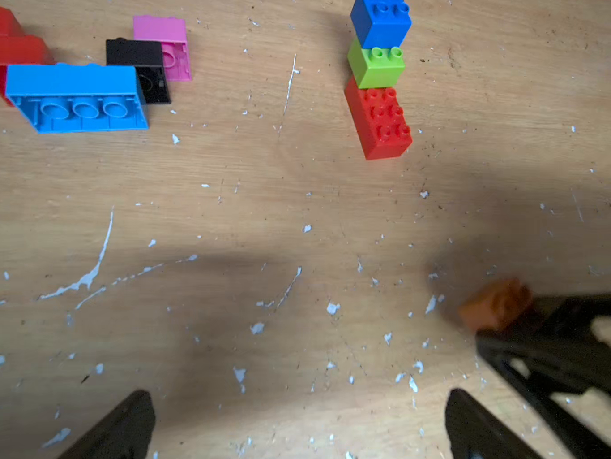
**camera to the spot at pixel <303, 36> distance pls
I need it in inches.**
Close to 10.3 inches.

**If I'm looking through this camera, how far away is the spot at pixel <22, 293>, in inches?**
6.0 inches, roughly.

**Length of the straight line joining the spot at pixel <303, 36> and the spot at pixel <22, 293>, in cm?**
Approximately 26.4 centimeters.

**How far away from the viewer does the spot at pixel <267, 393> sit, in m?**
About 0.170 meters.

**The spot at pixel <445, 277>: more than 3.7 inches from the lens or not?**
yes

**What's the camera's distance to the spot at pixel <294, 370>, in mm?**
Maybe 178 millimeters.

